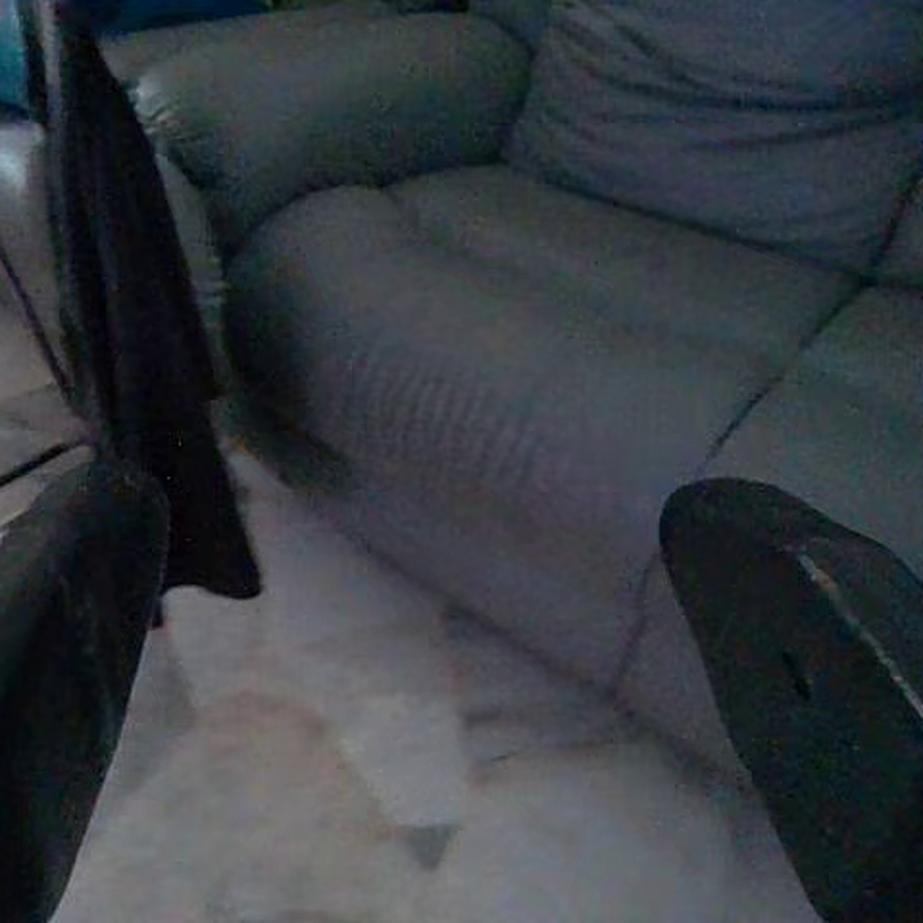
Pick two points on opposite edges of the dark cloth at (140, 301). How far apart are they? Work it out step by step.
True span: about 10.3 cm
Edges: (63, 319), (190, 290)
Apparent span = sqrt((190 - 63)^2 + (319 - 290)^2) = 130 px
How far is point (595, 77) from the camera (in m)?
0.902
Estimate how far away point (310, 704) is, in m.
0.840
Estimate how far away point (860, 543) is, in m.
0.071
